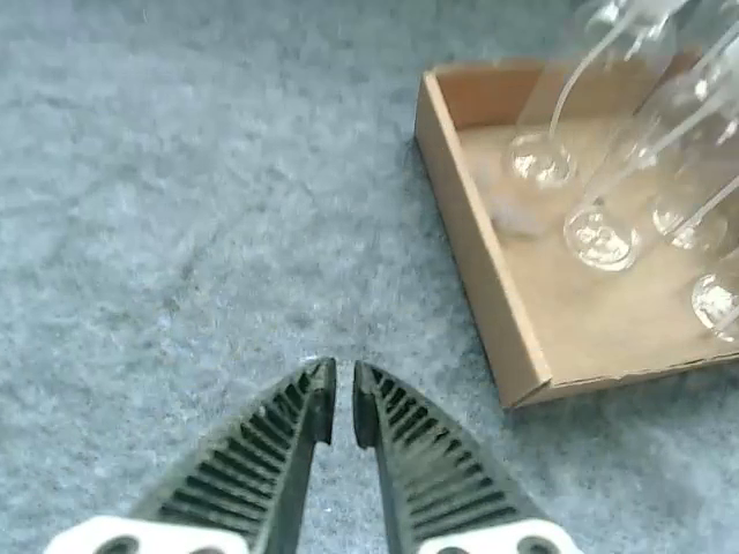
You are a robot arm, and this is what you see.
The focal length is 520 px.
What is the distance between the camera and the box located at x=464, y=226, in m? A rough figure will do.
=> About 0.22 meters
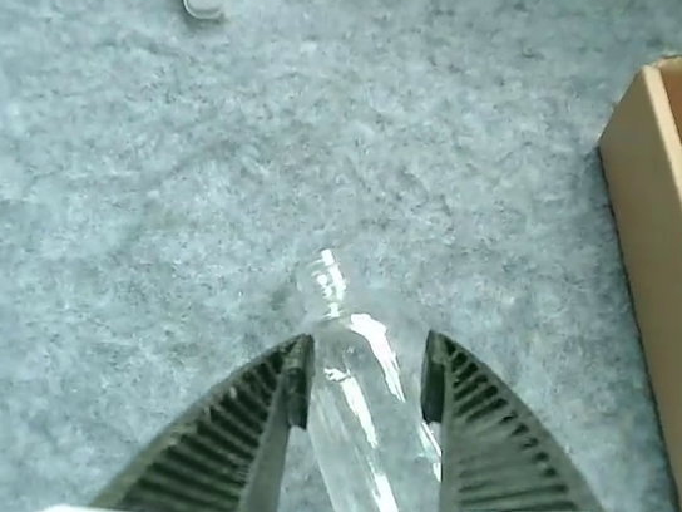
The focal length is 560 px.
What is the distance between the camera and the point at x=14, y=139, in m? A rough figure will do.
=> About 0.22 meters
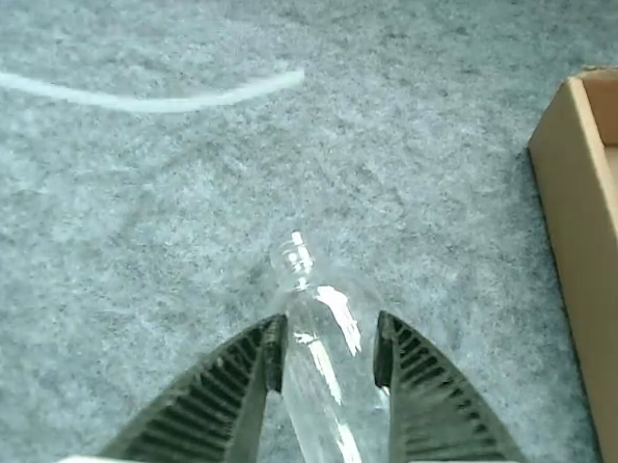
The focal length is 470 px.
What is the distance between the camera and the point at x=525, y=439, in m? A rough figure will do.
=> About 0.16 meters
